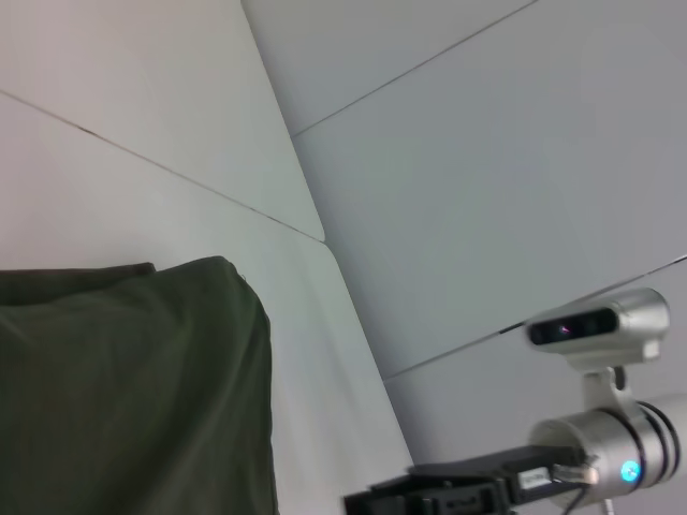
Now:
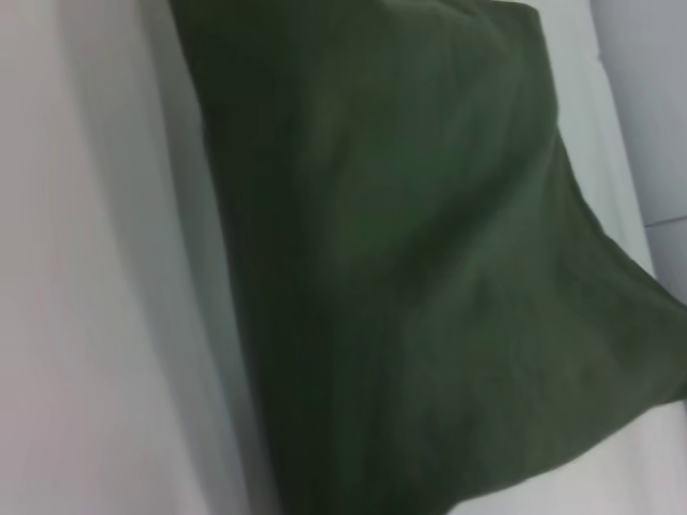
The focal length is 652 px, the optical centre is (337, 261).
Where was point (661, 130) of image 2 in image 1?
[384, 297]
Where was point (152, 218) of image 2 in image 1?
out of view
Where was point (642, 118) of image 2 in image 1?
[368, 289]
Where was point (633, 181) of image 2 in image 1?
[371, 342]
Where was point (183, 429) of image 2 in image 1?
out of view
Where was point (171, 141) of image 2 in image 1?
out of view
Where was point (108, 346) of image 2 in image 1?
out of view
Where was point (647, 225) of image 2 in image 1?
[388, 379]
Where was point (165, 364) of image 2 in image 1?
out of view
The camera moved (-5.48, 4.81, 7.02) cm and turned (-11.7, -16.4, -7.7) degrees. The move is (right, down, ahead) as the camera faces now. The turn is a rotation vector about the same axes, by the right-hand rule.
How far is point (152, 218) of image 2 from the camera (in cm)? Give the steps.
Same point in image 1: out of view, so can't triangulate
Depth ≈ 19.3 cm
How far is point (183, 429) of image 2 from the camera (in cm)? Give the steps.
Same point in image 1: out of view, so can't triangulate
Depth ≈ 18.8 cm
